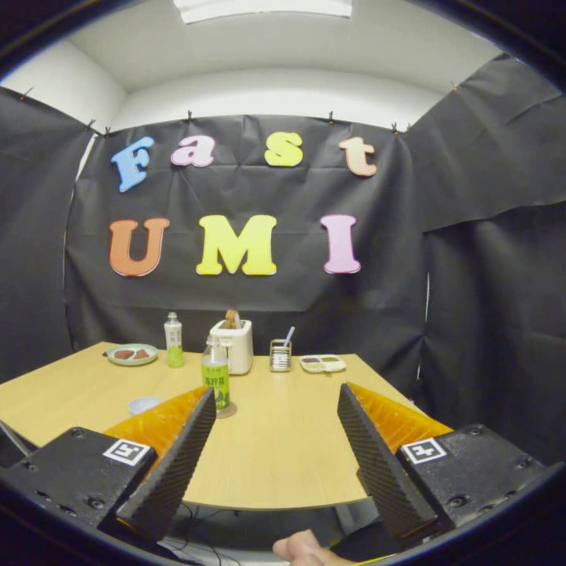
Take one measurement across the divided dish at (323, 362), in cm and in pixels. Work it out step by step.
Real span ≈ 15.6 cm
Opposite edges: (300, 363), (345, 363)
Apparent span = 345 − 300 = 45 px
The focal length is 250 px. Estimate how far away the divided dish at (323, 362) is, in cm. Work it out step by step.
Depth = focal length × real span / apparent span = 250 × 15.6 / 45 = 86.7 cm
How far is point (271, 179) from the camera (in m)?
1.106
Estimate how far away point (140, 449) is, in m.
0.064
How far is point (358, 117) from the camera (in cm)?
109.7
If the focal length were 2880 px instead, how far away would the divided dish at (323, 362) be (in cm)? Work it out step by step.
Depth = focal length × real span / apparent span = 2880 × 15.6 / 45 = 998.4 cm
